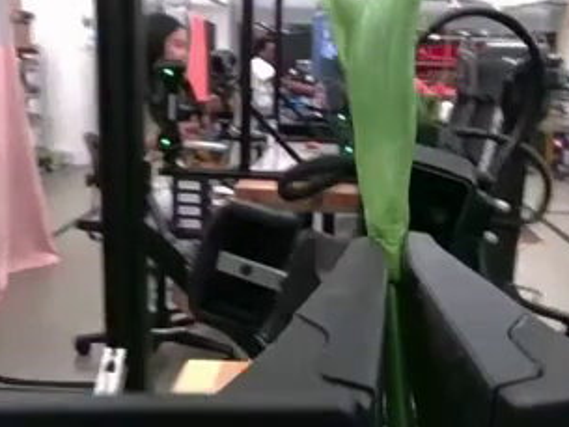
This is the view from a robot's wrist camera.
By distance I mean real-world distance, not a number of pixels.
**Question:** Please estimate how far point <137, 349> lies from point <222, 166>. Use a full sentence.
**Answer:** The distance from point <137, 349> to point <222, 166> is 1.513 m.

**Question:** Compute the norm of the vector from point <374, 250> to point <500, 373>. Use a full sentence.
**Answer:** A string stretched from point <374, 250> to point <500, 373> would measure 0.038 m.

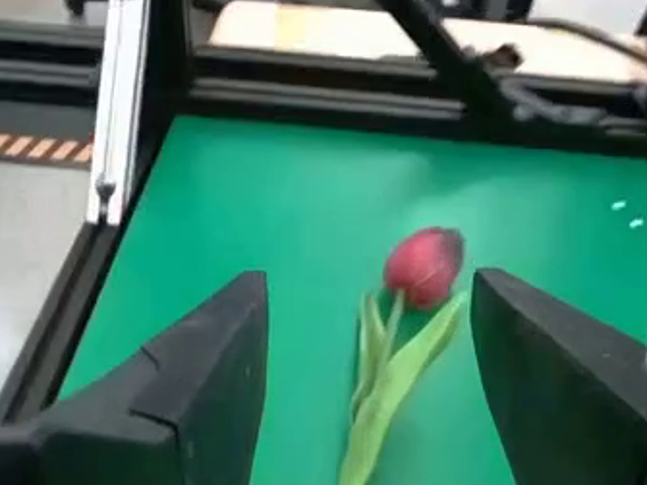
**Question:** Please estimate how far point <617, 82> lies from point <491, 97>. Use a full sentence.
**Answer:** The distance from point <617, 82> to point <491, 97> is 0.118 m.

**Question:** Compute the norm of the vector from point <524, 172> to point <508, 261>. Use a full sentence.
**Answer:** A string stretched from point <524, 172> to point <508, 261> would measure 0.084 m.

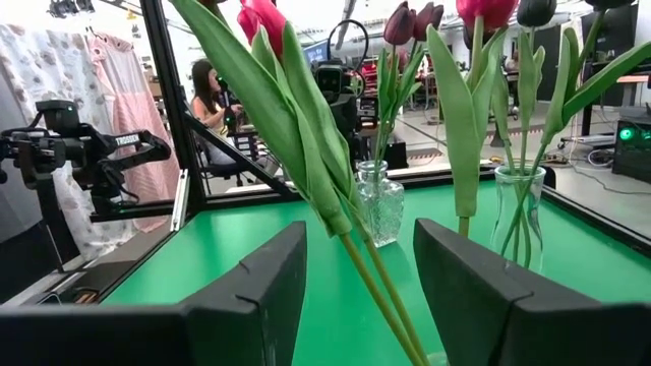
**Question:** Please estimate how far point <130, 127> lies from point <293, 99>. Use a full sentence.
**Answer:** The distance from point <130, 127> to point <293, 99> is 3.499 m.

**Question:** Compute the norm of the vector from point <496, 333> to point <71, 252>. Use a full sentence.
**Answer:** A string stretched from point <496, 333> to point <71, 252> would measure 3.491 m.

